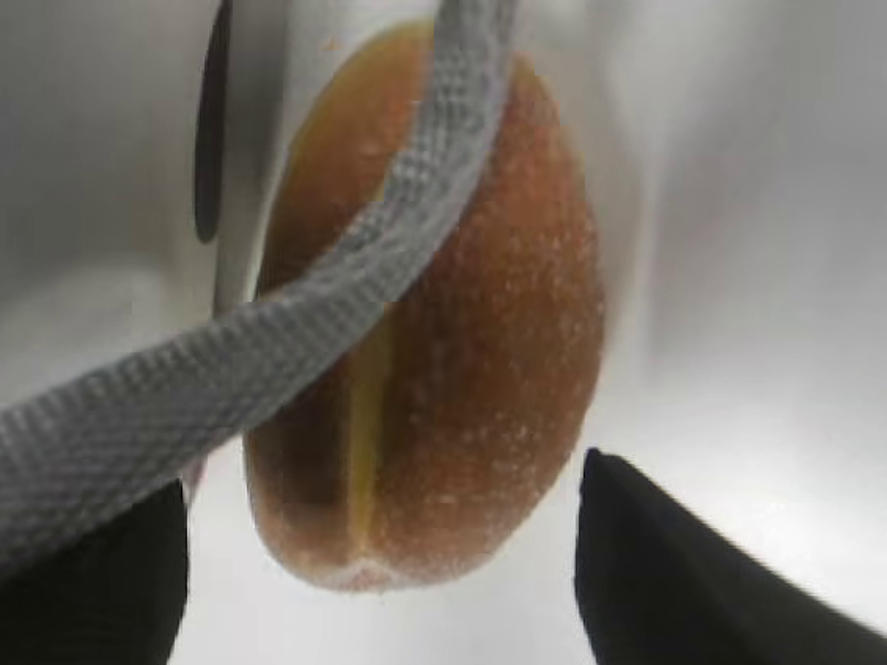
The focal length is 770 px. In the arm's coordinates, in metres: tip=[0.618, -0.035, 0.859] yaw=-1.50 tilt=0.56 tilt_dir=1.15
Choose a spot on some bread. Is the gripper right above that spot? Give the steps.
Bread: pixel (478, 315)
Going straight down, the gripper lands at: (427, 475)
Gap right in the image ≈ 0.006 m
Gap up in the image ≈ 0.029 m
Image right, in the arm's axes = (cos(yaw), sin(yaw)) = (cos(-1.50), sin(-1.50)) = (0.071, -0.997)
Image up, in the arm's axes = (-sin(yaw), cos(yaw)) = (0.997, 0.071)
Move = gap right × image right + gap up × image up = 0.006 × (0.071, -0.997) + 0.029 × (0.997, 0.071) = (0.029, -0.004) m
Goal = tip + move = (0.618, -0.035) + (0.029, -0.004) = (0.647, -0.039) m
Distance to move = √(0.029² + (-0.004)²) = 0.029 m
Lined up (within 0.02 m)? 0.029 ≥ 0.02, so no
